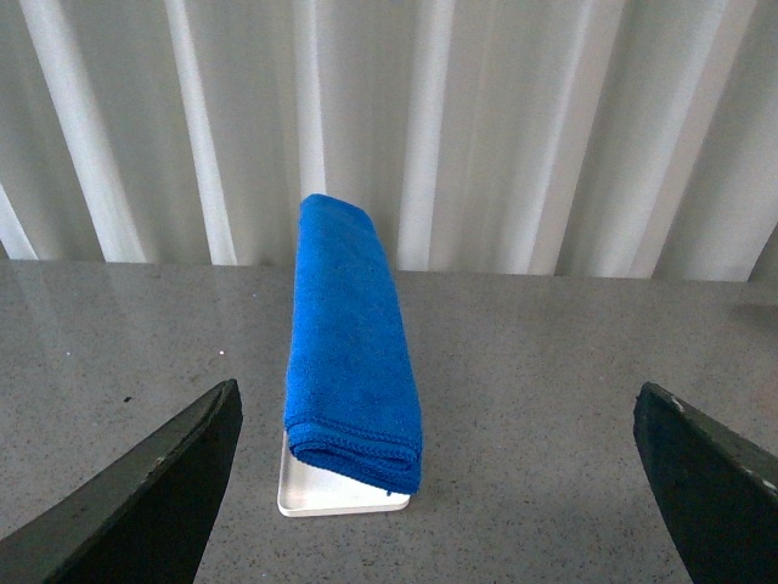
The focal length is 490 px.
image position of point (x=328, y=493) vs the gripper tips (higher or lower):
lower
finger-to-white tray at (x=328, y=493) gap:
32.6 cm
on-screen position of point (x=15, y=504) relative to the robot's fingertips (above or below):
below
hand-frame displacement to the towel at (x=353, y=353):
left by 3.3 cm; down by 13.2 cm; forward by 19.6 cm
